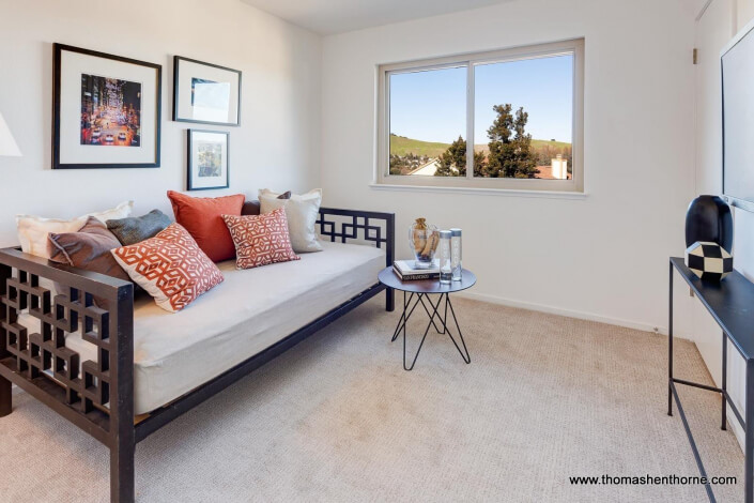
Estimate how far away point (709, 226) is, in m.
1.70
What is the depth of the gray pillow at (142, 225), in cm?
220.1
